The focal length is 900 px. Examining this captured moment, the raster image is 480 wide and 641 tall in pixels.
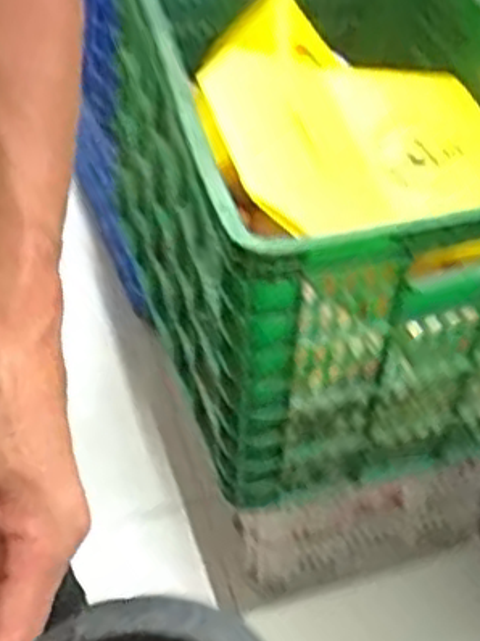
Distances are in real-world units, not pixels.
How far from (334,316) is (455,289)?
12.0cm

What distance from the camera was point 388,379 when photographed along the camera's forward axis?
2.927ft

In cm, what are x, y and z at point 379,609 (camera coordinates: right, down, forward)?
(21.6, 45.0, 135.1)

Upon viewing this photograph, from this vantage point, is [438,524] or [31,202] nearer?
[31,202]

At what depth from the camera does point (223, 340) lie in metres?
0.828

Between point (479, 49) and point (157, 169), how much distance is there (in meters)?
0.396

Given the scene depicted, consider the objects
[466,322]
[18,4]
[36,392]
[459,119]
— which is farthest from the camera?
[459,119]

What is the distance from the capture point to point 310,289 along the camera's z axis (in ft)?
2.486

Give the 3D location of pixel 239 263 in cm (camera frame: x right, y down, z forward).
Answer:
(0.0, -4.5, 73.9)

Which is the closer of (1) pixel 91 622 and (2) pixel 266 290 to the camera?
(1) pixel 91 622

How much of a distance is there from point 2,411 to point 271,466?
1.973 feet

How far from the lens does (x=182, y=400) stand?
1.400 meters

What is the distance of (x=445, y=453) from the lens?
1.024 m

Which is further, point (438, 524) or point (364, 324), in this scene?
point (438, 524)

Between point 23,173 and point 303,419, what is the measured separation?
1.797 ft

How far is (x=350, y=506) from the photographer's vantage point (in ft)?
3.784

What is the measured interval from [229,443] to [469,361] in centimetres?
26.3

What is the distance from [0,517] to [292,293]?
1.513 ft

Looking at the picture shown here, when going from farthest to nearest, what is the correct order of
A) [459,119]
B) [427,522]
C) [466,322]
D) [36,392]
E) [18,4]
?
[427,522], [459,119], [466,322], [18,4], [36,392]

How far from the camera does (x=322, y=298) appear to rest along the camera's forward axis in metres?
0.787

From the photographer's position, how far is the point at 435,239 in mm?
764

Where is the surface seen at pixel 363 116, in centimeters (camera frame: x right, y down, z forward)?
(13.6, -22.1, 101.1)

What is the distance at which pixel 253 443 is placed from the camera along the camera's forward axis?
2.850 feet
